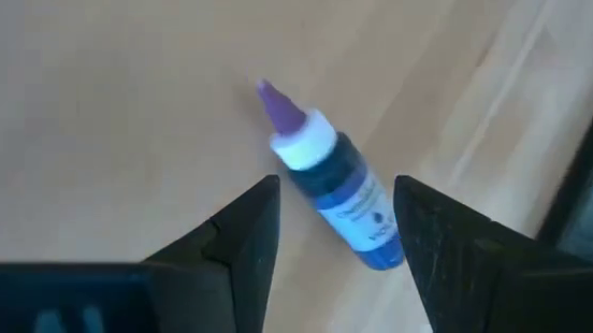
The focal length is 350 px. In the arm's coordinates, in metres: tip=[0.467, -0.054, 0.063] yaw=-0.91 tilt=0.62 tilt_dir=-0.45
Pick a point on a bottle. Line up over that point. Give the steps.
Bottle: at (332, 175)
Going straight down, the gripper lands at: (243, 165)
Offset right in the picture ≈ 0.029 m
Offset up in the picture ≈ -0.004 m
Picture right, in the arm's axes = (cos(yaw), sin(yaw)) = (cos(-0.91), sin(-0.91)) = (0.614, -0.790)
Picture up, in the arm's axes = (-sin(yaw), cos(yaw)) = (0.790, 0.614)
Move = offset right · picture right + offset up · picture up = 0.029 · (0.614, -0.790) + (-0.004) · (0.790, 0.614) = (0.015, -0.025) m
Goal = tip + move = (0.467, -0.054) + (0.015, -0.025) = (0.482, -0.079) m
Distance to move = √(0.015² + (-0.025)²) = 0.029 m
Lined up before the move (within 0.02 m)? 0.029 ≥ 0.02, so no
